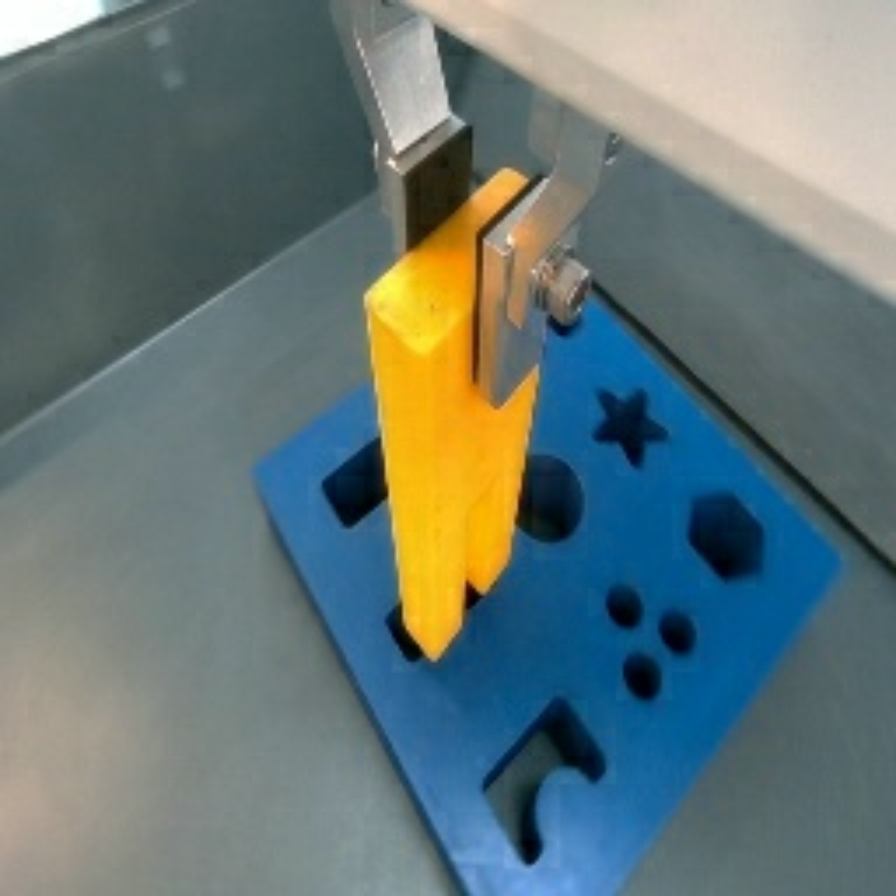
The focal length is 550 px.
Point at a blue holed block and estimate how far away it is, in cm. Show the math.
Location: (656, 579)
Edges: (368, 702), (778, 490)
Apparent span = sqrt((778 - 368)^2 + (702 - 490)^2) = 462 px
True span: about 23.8 cm
Distance from the camera = focal length * true span / apparent span = 550 * 23.8 / 462 = 28.3 cm
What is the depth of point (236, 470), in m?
0.361
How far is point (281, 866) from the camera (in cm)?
26.4
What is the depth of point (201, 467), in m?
0.361
